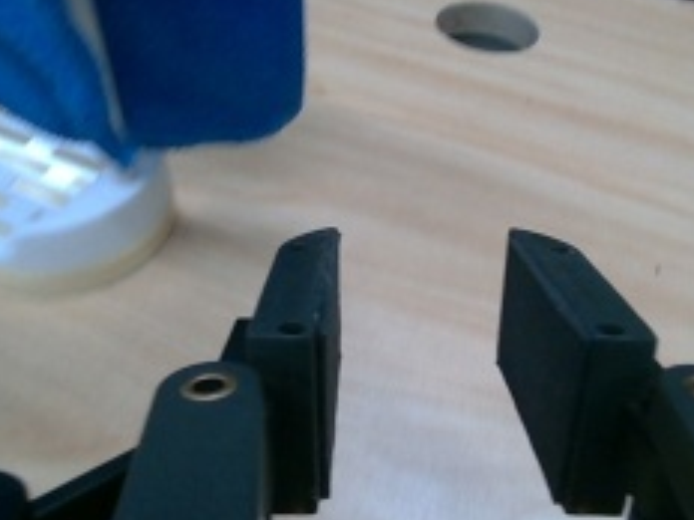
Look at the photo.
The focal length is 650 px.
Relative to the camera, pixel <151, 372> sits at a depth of 17.4 centimetres.
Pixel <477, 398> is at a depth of 17.3 centimetres.
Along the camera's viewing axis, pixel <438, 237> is 21.3 centimetres out.
